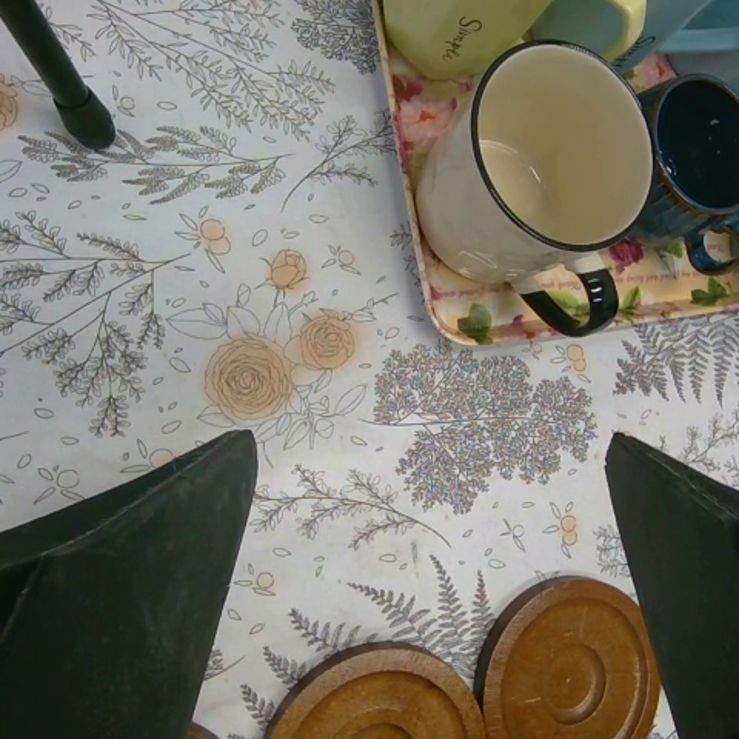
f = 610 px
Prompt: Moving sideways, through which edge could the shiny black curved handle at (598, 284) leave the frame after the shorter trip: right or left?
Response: Right.

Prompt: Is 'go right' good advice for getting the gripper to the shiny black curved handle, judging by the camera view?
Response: Yes.

